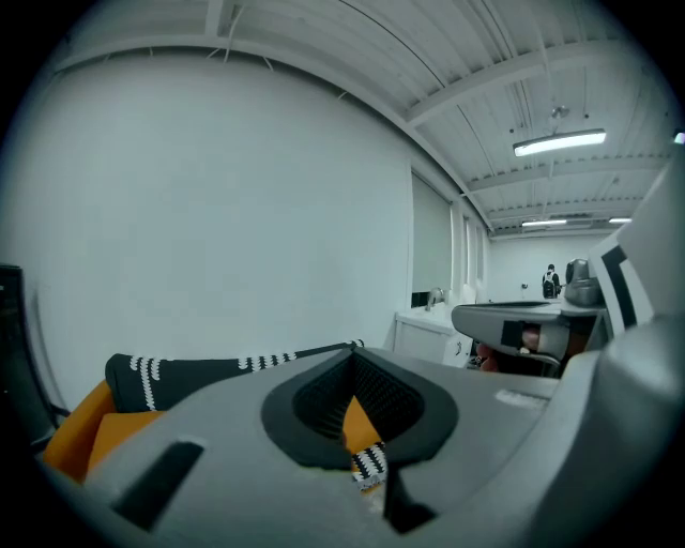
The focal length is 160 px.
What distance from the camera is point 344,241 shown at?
106.9cm

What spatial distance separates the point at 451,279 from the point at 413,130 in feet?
7.57

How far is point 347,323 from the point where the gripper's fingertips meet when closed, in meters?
1.03

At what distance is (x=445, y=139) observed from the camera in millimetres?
1461

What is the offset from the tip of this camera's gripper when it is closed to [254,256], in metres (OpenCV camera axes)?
(-0.475, -0.137, 0.655)

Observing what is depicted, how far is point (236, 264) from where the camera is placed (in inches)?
28.13

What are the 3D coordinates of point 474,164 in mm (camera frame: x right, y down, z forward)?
(1923, -1615, 1755)

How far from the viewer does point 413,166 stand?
5.639 ft

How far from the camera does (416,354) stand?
119.0 centimetres

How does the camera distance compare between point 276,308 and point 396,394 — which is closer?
point 396,394

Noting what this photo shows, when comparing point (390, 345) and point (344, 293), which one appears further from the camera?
point (390, 345)

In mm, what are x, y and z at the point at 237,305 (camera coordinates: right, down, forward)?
(-544, 167, 718)

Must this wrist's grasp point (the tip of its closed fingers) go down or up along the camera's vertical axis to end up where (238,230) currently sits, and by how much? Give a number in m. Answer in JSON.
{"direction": "up", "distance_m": 0.264}

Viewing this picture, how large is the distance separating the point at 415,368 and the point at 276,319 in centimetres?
88.9

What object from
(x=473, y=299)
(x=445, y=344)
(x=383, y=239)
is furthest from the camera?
(x=473, y=299)

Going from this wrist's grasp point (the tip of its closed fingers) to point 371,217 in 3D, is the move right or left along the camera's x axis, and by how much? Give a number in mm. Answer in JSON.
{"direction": "right", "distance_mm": 197}

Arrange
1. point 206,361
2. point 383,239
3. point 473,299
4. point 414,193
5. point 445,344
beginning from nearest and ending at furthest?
1. point 206,361
2. point 445,344
3. point 383,239
4. point 414,193
5. point 473,299

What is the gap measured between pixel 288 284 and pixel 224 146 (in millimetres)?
864

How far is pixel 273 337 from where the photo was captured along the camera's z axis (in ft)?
2.69

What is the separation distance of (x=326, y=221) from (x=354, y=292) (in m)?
0.52

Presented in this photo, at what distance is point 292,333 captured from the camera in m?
0.88

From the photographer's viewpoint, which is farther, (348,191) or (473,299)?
(473,299)

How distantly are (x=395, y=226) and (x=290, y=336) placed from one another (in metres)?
1.19

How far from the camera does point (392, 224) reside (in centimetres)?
133.9

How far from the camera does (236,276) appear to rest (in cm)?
71.5

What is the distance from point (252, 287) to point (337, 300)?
20.74 inches

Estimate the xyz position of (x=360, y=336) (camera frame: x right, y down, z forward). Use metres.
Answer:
(0.111, 0.483, 1.166)
